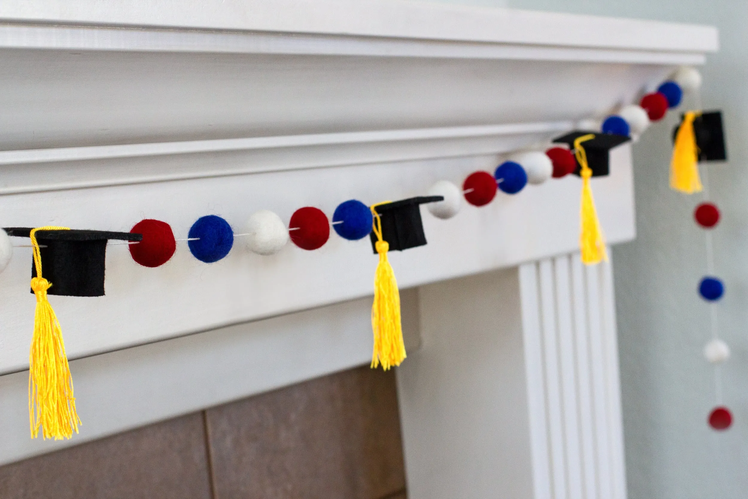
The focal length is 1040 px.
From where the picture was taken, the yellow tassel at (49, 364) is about 49.5 centimeters away.
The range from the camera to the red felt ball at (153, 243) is 52.2 centimeters.
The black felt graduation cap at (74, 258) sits 49.5 centimeters from the camera.
